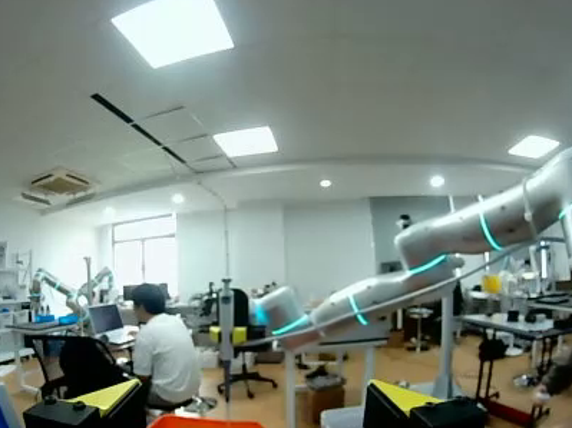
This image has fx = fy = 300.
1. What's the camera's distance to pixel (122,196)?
around 4.14 m
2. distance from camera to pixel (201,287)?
around 5.14 m
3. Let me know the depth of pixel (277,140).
around 3.36 m
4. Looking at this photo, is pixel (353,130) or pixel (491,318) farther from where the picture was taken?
pixel (353,130)
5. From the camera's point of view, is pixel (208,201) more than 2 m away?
yep
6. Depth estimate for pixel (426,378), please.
around 2.67 m
